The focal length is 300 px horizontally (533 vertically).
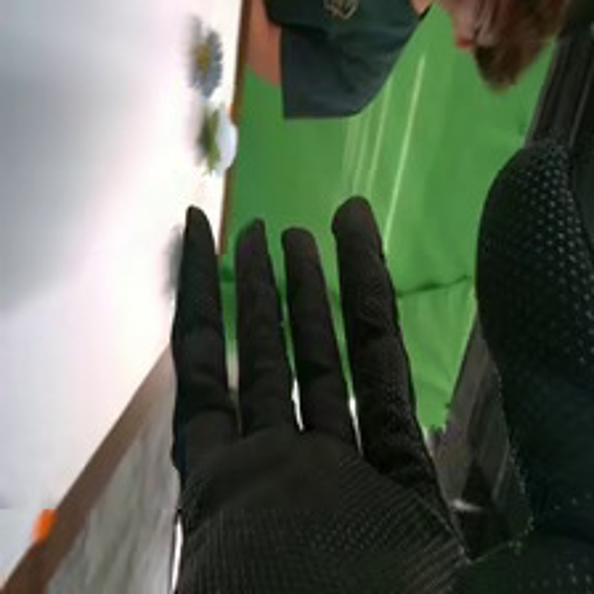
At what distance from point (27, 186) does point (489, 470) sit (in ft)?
10.076

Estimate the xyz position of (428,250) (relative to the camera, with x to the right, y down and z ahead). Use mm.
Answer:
(615, -120, 1431)

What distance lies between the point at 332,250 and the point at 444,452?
2450mm

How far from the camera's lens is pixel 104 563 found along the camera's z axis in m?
1.547

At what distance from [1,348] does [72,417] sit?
63 mm

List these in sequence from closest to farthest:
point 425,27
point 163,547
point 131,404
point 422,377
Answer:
point 131,404, point 425,27, point 422,377, point 163,547

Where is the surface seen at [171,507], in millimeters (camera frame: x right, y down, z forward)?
(-1051, 976, 2430)

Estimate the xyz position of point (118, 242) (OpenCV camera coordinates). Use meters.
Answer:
(-0.129, -0.021, 0.212)

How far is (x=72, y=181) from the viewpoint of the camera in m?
0.164

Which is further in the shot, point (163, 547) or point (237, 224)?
point (163, 547)

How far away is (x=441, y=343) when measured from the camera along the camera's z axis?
1506 millimetres

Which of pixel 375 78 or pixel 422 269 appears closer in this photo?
pixel 375 78

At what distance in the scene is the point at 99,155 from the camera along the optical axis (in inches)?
7.11

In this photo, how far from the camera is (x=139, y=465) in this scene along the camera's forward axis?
1833 mm

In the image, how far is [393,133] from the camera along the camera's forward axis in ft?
4.428

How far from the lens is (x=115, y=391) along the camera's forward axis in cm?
23.6

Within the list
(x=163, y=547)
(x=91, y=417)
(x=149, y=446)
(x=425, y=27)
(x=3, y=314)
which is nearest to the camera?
(x=3, y=314)

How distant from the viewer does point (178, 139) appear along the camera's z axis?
278 mm

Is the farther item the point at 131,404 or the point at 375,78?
the point at 375,78

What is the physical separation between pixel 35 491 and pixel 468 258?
1582 mm

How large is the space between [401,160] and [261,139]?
25.48 inches

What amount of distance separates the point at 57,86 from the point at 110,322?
0.328ft

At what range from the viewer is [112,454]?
0.249m
